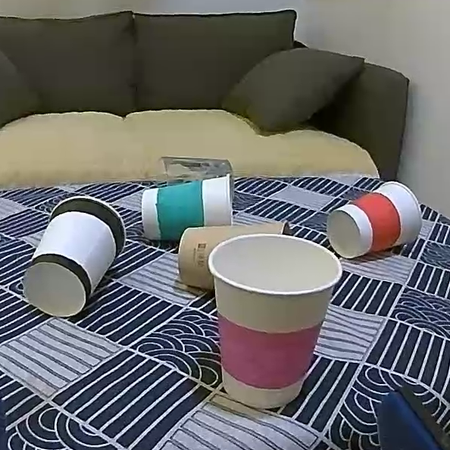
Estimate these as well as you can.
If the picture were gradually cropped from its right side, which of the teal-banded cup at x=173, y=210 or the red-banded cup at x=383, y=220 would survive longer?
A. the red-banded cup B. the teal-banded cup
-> B. the teal-banded cup
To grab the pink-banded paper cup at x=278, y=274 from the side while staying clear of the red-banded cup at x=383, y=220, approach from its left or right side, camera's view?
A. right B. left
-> B. left
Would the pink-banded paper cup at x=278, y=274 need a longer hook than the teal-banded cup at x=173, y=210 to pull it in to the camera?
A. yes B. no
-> B. no
